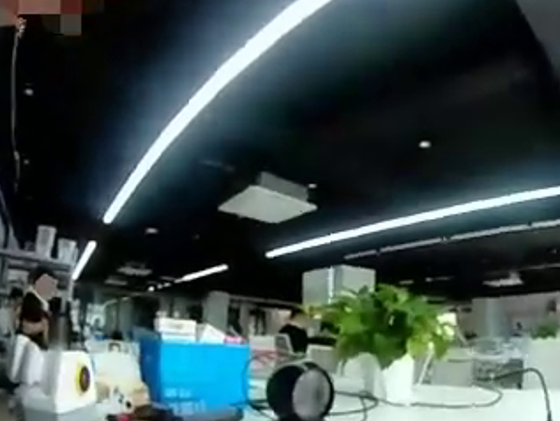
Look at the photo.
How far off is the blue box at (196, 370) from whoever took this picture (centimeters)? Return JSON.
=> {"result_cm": 71.0}
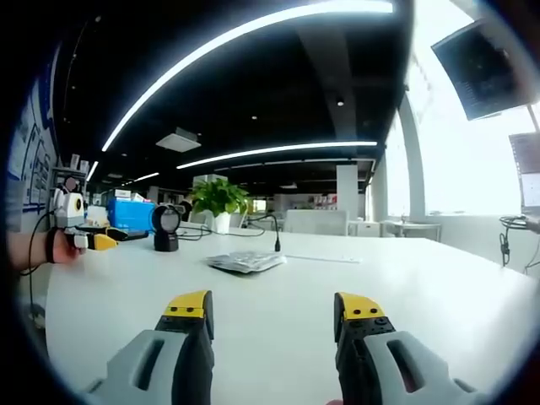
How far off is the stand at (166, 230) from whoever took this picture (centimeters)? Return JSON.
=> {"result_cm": 43.9}
